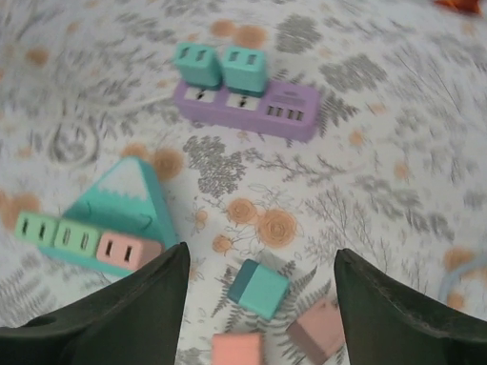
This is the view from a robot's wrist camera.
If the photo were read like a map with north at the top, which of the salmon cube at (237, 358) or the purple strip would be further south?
the salmon cube

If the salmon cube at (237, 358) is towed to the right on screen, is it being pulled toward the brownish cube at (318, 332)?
yes

